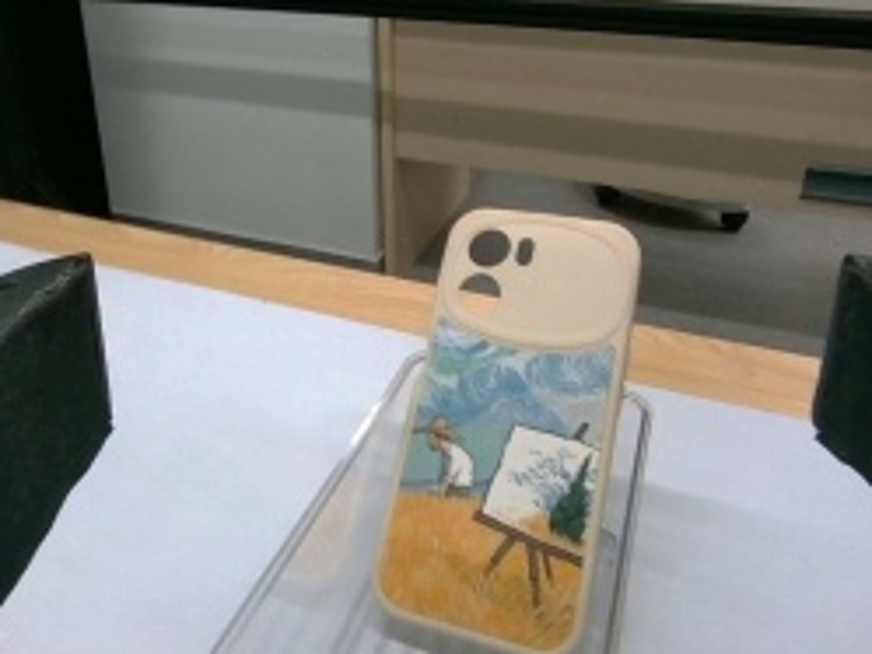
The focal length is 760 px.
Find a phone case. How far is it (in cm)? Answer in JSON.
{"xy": [502, 470], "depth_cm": 28.9}
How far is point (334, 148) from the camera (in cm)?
166.4
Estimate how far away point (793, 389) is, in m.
0.441
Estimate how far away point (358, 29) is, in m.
1.527
